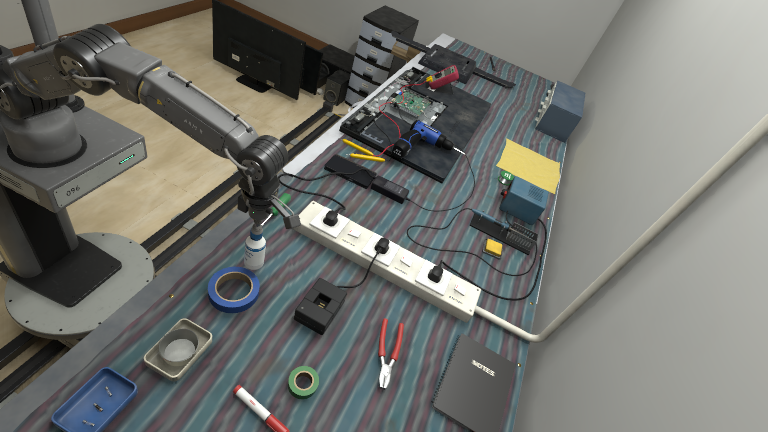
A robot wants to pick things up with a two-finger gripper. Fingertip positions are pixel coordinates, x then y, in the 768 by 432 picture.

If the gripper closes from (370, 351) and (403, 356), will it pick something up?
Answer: Yes

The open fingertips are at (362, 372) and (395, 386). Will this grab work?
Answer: No

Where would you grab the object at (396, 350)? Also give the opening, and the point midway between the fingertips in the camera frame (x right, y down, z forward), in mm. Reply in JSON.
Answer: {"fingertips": [[373, 350], [401, 358]], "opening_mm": 69, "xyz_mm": [8, 320, 969]}

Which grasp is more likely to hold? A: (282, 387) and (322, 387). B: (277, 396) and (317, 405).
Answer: A

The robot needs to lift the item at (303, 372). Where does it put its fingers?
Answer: [[283, 378], [321, 389]]

